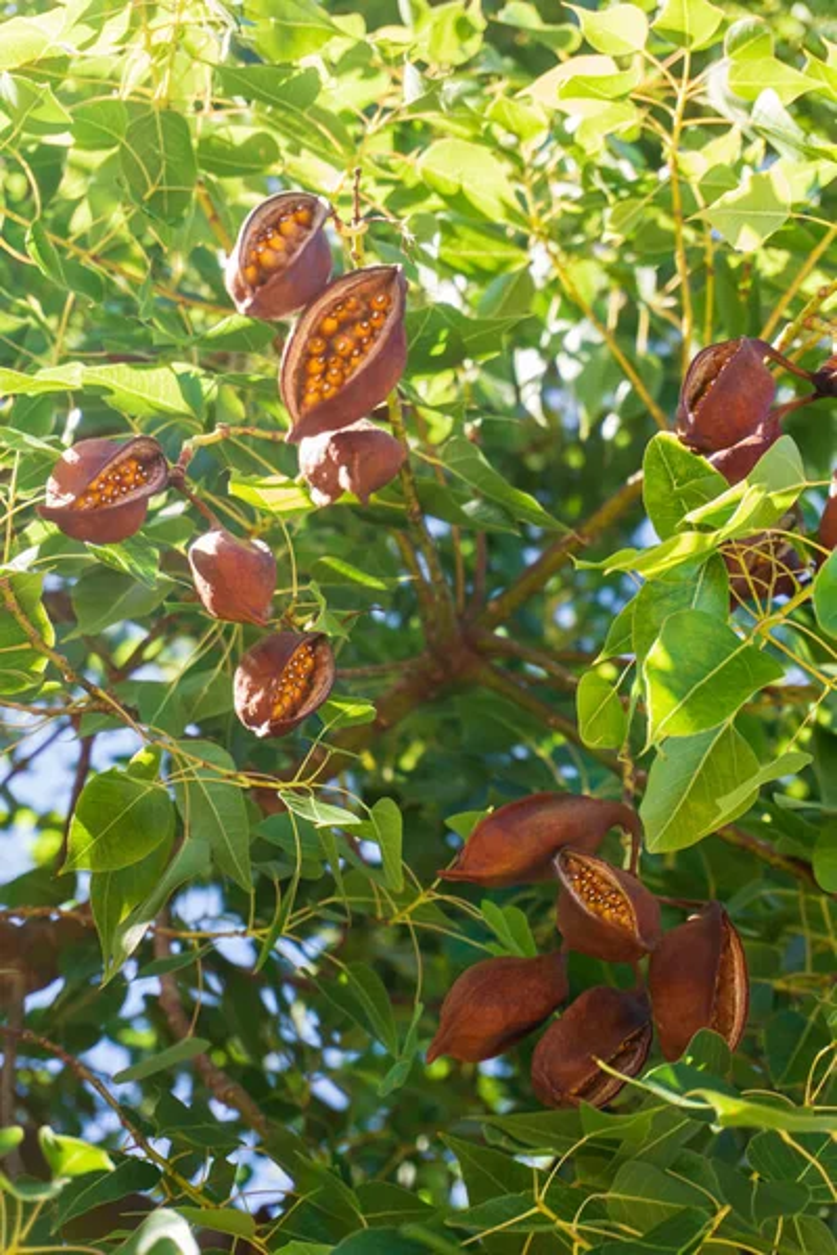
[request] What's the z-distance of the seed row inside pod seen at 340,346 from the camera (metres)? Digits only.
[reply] 0.834
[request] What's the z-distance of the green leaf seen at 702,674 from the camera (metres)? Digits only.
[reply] 0.724
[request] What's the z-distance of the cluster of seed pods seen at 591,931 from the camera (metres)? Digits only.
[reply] 0.832
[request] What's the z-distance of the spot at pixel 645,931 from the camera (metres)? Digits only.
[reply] 0.833
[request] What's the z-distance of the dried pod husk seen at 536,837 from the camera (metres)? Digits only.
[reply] 0.850
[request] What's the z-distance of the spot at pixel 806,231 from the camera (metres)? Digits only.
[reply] 1.013
